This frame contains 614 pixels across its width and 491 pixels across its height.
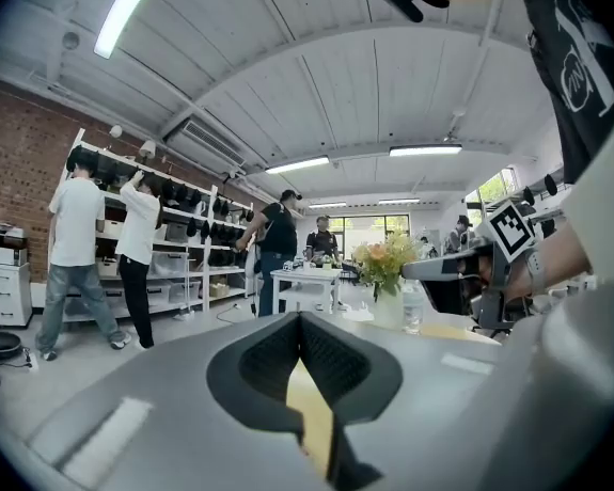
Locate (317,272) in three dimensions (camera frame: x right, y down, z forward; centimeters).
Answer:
(11.4, 29.0, 170.3)

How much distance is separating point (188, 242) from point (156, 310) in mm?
997

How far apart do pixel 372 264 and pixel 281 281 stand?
1.479 meters

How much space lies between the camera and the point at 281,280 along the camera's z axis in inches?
67.68

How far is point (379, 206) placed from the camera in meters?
5.289

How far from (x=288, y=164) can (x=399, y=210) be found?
4341 millimetres

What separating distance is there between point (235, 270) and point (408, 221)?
216.67 inches

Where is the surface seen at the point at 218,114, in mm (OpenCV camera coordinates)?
(-1324, -1959, 1779)

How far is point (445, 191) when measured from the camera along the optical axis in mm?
3808

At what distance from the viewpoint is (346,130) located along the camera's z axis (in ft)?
7.405

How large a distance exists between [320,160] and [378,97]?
4.338 ft

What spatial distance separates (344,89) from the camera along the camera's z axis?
1.468 m

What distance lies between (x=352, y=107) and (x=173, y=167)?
3022mm

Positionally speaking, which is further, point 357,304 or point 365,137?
point 357,304

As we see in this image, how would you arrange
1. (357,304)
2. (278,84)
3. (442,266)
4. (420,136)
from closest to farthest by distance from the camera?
(442,266)
(278,84)
(420,136)
(357,304)

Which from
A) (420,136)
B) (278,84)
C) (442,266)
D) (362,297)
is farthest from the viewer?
(362,297)

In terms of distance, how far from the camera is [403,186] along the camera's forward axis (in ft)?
13.729

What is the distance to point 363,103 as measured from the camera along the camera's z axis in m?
1.656

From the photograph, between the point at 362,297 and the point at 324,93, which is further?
the point at 362,297

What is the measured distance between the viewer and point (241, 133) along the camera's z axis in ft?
7.484

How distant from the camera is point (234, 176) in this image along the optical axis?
2.816 metres

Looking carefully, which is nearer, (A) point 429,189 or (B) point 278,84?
(B) point 278,84

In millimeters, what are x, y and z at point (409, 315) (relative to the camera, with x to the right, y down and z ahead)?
(325, 226, 450)
